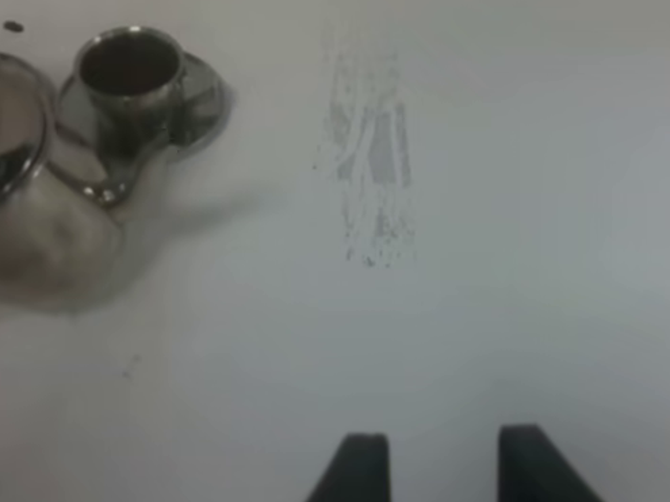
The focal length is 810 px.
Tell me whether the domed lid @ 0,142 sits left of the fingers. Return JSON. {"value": true}
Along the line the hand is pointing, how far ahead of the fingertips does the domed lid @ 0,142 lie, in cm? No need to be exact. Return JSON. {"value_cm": 23}
